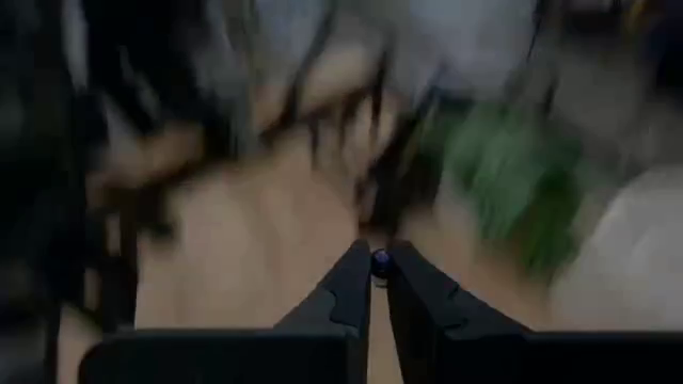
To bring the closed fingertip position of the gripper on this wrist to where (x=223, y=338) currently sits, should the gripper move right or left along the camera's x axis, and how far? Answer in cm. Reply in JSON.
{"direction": "left", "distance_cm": 2.3}

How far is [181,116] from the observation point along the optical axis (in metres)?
0.658

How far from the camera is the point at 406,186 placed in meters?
0.404

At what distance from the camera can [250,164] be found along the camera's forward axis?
0.718 metres

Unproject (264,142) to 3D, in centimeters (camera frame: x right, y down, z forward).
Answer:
(-17.3, -11.1, 75.5)

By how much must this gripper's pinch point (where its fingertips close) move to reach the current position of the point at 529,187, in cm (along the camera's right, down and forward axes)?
(14.1, -2.3, 17.0)

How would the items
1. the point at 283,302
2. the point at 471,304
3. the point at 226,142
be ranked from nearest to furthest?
the point at 471,304 < the point at 283,302 < the point at 226,142

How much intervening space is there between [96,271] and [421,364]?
380 millimetres

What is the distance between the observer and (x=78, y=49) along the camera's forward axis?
39.3 centimetres

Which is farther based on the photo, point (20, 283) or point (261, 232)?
point (261, 232)

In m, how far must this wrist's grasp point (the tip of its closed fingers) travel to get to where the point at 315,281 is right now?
0.451

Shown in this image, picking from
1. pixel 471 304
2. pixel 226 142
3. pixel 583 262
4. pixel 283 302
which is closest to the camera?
pixel 471 304

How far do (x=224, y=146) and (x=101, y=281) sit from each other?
418mm

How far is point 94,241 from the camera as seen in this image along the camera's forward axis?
343mm

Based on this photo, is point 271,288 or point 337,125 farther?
point 337,125

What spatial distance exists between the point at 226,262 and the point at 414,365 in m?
0.564

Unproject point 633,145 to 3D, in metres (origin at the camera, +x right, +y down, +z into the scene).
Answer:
(1.186, -0.195, 1.397)

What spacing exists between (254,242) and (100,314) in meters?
0.278

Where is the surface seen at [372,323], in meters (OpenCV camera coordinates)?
(0.042, 0.186, 0.490)

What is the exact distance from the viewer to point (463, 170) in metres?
0.308

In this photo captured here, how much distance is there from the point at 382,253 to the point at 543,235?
0.255 metres

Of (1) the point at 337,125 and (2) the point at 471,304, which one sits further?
(1) the point at 337,125

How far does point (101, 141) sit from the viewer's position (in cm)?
40.0

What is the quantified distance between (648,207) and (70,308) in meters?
0.525

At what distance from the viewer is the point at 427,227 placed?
42.8 cm

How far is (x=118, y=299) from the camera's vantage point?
34.4cm

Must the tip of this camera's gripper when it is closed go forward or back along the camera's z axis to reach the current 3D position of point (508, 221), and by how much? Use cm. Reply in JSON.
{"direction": "forward", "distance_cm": 18.6}
